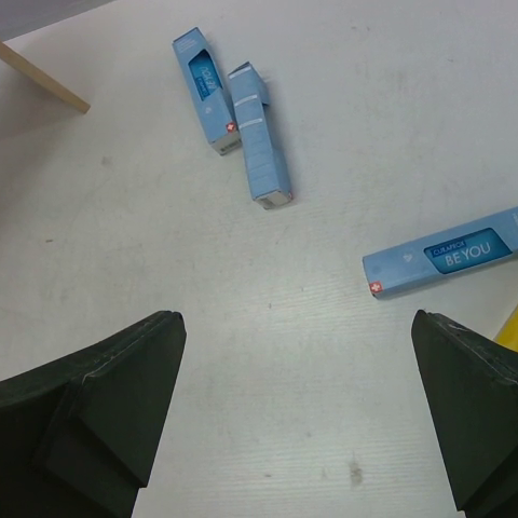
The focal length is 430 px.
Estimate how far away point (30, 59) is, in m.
0.646
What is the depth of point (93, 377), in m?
0.086
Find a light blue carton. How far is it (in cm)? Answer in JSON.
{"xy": [266, 164], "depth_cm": 43.9}
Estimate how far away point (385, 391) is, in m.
0.396
